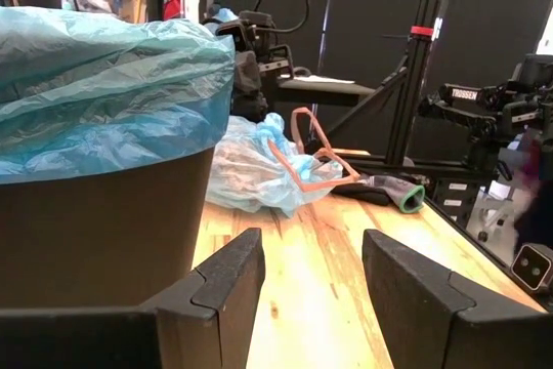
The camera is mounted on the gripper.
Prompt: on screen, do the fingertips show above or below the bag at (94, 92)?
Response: Below.

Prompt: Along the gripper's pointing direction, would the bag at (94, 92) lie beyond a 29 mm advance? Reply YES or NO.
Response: YES.

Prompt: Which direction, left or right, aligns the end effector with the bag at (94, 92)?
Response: Left.

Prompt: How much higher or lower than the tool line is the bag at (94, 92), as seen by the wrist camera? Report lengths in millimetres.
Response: Up: 46 mm.

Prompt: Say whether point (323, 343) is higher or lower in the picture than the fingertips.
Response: Lower.

